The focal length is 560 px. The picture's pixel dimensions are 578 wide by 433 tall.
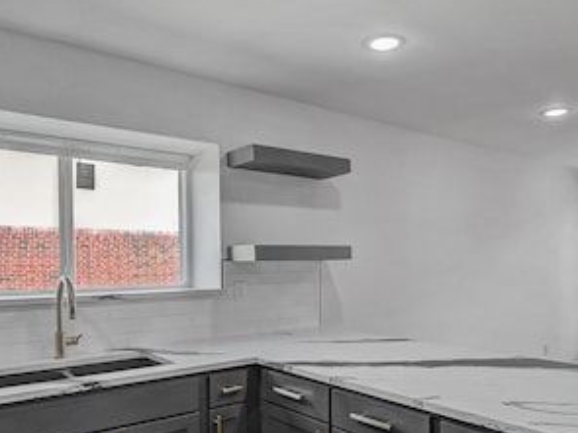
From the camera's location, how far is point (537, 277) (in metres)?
5.81

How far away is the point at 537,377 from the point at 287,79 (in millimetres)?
2148

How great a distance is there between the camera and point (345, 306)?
4.00 meters

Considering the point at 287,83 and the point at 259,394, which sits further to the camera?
the point at 287,83

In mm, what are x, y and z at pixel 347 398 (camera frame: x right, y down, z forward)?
(228, 705, 2086)

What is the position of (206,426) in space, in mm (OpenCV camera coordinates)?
(-362, 938, 2429)

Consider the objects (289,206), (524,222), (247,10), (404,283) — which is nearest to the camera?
(247,10)

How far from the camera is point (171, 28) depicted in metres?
2.66

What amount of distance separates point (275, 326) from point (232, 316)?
0.33m

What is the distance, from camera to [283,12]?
2.50 m

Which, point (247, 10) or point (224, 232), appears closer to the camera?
point (247, 10)

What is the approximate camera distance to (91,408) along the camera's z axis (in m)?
2.13

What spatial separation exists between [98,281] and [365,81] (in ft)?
6.22

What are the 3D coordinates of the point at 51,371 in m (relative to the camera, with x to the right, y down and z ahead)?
(-1.04, 0.69, 2.47)

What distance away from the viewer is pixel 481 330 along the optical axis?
5122 mm

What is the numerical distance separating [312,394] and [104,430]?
0.83 meters

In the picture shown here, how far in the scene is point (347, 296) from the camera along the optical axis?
4.02m

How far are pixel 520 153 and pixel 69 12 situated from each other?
444 centimetres

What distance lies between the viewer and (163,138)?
317 centimetres

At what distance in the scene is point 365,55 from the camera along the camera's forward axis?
2.98 meters

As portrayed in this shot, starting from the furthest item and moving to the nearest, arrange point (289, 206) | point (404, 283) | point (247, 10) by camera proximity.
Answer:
point (404, 283)
point (289, 206)
point (247, 10)

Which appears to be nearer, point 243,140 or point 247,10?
point 247,10

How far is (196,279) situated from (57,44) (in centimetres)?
142
